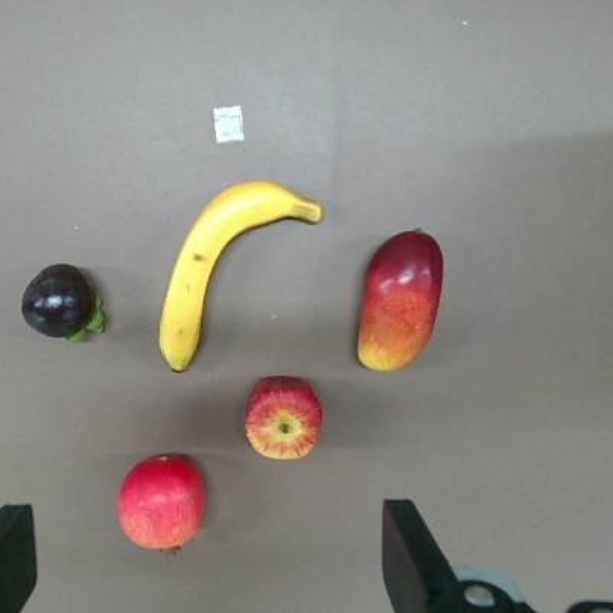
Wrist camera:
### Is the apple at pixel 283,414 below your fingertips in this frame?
No.

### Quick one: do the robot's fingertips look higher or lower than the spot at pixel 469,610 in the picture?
Higher.

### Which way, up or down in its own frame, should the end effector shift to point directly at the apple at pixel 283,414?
Down.

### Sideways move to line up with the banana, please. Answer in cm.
Right: 0.8cm.

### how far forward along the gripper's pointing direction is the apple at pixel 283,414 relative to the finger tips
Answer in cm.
31.5cm.

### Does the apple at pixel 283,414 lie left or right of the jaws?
Right.

